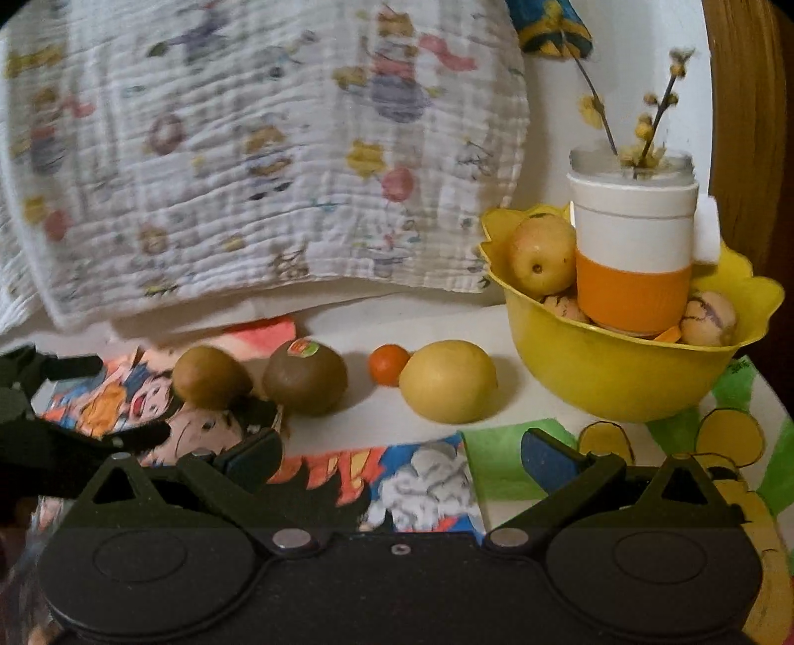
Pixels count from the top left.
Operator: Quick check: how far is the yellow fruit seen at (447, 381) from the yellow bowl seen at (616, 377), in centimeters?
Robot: 10.1
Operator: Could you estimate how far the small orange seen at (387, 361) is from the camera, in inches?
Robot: 11.0
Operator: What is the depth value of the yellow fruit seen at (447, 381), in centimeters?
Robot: 22.6
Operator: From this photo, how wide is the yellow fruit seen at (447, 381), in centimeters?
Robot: 6.4
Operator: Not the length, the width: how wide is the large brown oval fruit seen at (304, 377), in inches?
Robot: 2.4
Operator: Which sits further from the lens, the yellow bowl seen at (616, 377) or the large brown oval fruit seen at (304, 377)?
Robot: large brown oval fruit
